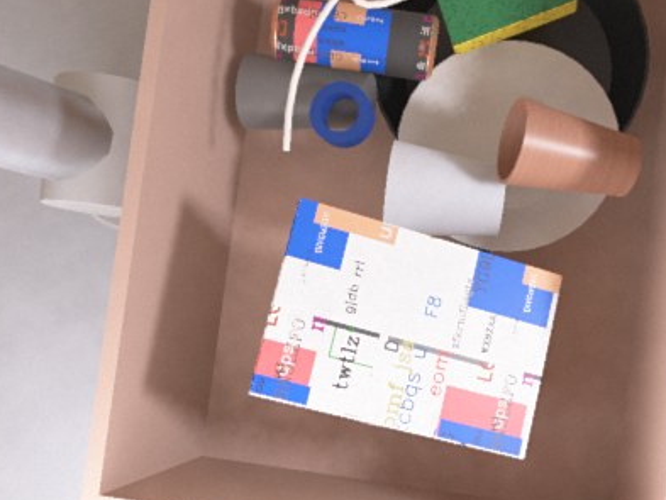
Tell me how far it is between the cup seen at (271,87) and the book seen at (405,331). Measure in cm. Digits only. 25.6
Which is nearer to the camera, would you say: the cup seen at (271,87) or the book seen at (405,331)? book
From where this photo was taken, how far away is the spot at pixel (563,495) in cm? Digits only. 76.8
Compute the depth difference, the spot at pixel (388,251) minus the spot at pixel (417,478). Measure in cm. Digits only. -16.1
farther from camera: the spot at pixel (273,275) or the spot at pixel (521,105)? spot at pixel (273,275)
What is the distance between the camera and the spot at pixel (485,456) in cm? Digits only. 78.4
